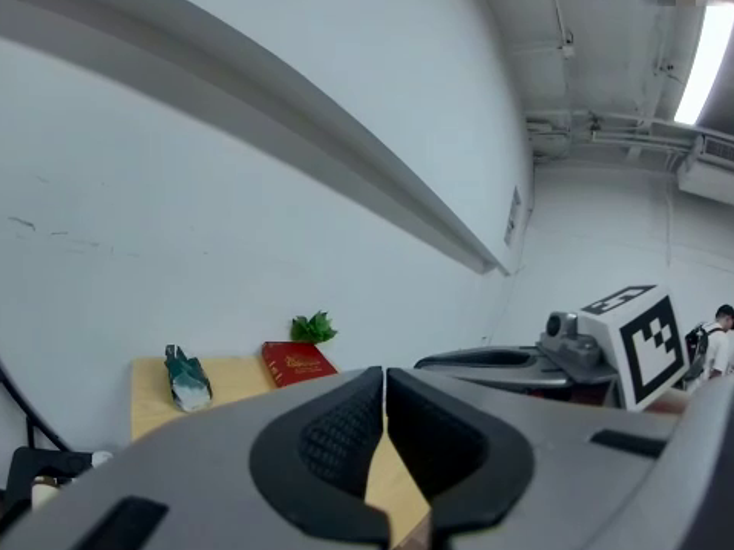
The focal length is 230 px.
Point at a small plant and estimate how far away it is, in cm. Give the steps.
Pixel: (314, 328)
Endpoints: (291, 333), (330, 325)
Apparent span = sqrt((330 - 291)^2 + (333 - 325)^2) = 40 px
True span ≈ 14.2 cm
Distance from the camera = focal length * true span / apparent span = 230 * 14.2 / 40 = 81.7 cm
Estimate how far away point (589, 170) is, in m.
2.369
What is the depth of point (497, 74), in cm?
134.0
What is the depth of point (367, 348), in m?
1.082
